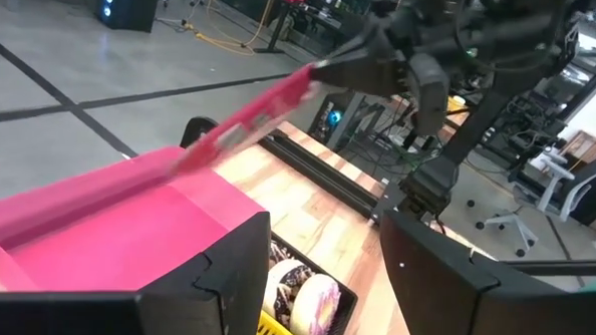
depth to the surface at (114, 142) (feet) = 6.2
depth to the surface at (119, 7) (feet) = 10.4
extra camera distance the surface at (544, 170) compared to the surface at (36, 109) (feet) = 3.8
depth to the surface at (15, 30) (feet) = 8.0
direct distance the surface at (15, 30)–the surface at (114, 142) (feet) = 4.8
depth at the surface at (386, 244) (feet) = 0.3
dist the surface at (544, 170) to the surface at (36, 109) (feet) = 13.1
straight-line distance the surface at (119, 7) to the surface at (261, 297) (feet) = 12.7
